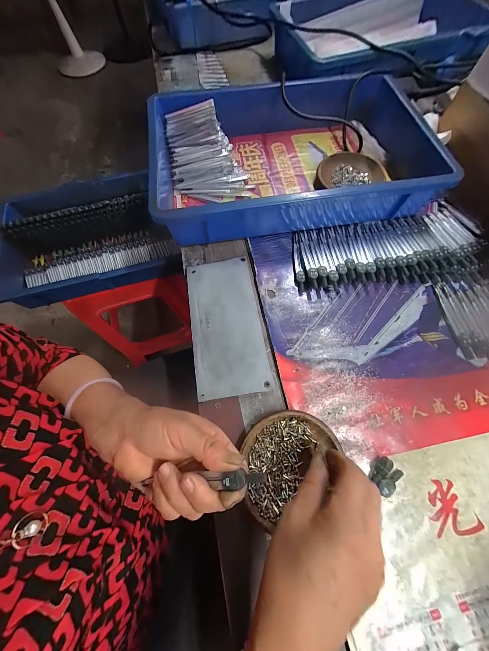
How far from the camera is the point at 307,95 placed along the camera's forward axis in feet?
1.45

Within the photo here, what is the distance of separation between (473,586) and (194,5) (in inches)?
42.38

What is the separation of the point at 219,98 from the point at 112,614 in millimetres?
717

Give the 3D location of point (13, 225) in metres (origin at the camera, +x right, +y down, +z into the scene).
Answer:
(-0.511, -0.220, 0.506)

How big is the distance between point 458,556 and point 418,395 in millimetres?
154

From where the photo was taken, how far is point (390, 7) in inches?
22.24

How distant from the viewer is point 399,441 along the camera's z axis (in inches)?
10.52

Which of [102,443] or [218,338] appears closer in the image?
[102,443]

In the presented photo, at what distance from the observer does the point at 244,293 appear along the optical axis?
1.097 feet

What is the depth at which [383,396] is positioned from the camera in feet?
0.94

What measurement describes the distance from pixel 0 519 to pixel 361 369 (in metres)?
0.36

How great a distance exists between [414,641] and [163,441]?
292mm

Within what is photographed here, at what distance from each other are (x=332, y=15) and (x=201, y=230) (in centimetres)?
71.7

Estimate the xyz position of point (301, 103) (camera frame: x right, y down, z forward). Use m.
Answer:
(0.116, -0.446, 0.461)

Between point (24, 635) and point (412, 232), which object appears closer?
point (24, 635)

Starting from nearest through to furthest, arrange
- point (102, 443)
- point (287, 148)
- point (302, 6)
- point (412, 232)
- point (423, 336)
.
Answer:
point (102, 443) < point (423, 336) < point (412, 232) < point (287, 148) < point (302, 6)

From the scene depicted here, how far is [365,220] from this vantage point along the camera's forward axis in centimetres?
38.5

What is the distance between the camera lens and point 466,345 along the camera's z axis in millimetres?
302

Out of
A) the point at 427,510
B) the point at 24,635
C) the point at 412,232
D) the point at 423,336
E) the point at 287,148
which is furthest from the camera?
the point at 287,148

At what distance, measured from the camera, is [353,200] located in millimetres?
330

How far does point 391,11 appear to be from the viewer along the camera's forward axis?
0.57m

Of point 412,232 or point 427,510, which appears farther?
point 412,232

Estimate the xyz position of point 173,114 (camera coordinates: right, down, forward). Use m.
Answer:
(-0.126, -0.373, 0.405)
